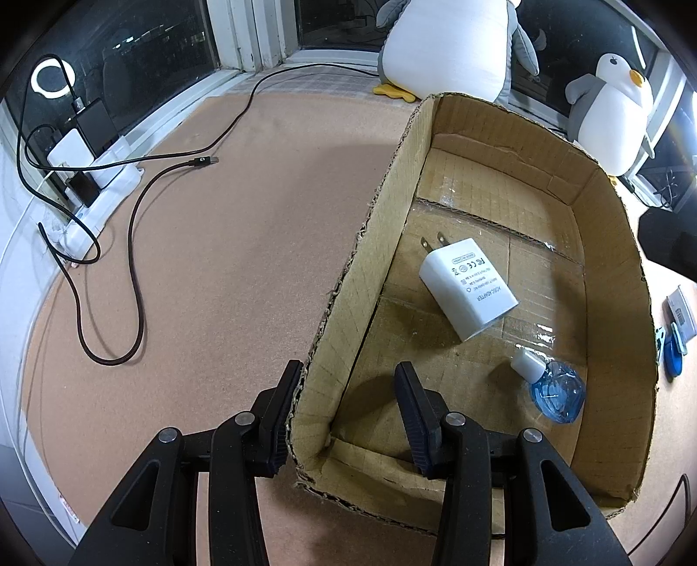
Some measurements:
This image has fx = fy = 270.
Depth reading at the white plug charger at column 468, row 288?
(1) 6.4 cm (2) 23.7 cm (3) 45.5 cm (4) 12.3 cm
-> 4
which is deeper the spot at column 370, row 457 or the spot at column 217, row 376
(1) the spot at column 217, row 376 (2) the spot at column 370, row 457
-> 1
Please give distance of the small blue bottle at column 553, row 388 from the spot at column 383, row 371.
(1) 6.7 cm (2) 3.3 cm (3) 9.7 cm (4) 4.7 cm
-> 3
What's the camera's distance to the small blue bottle at column 553, row 388?
(1) 10.7 cm (2) 5.1 cm
-> 1
Please report the distance between the lens and the spot at column 355, row 128.
(1) 15.0 cm (2) 23.1 cm
-> 2
Need depth of the spot at column 383, row 371 from the camera.
(1) 18.7 cm (2) 13.0 cm
-> 2
